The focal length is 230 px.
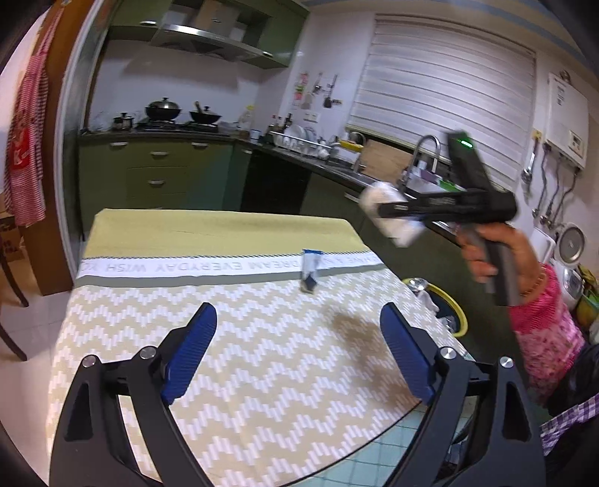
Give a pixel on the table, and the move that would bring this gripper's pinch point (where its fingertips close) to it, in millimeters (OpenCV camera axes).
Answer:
[239,367], offset (-61, 94, 84)

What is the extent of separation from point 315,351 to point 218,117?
2039 mm

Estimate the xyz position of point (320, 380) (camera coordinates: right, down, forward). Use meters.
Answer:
(0.025, 0.150, 0.225)

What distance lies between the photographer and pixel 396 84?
4.398ft

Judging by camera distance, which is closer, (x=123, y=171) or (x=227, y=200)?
(x=123, y=171)

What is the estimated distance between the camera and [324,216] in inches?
49.58

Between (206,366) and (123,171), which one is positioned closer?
(206,366)

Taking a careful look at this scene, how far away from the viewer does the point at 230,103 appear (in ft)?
6.494

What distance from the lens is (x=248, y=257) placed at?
1.311 feet

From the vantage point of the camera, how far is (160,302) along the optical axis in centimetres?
25.1

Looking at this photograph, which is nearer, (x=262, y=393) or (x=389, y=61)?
(x=262, y=393)

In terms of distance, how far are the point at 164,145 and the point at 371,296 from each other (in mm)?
1642

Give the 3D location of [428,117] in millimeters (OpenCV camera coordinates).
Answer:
(924, -908, 1259)

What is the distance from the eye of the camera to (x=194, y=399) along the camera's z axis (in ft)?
0.538

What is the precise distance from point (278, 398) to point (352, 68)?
2.162 meters

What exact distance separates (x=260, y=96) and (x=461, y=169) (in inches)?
98.41

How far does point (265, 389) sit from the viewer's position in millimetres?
199

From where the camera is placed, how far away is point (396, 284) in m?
0.461
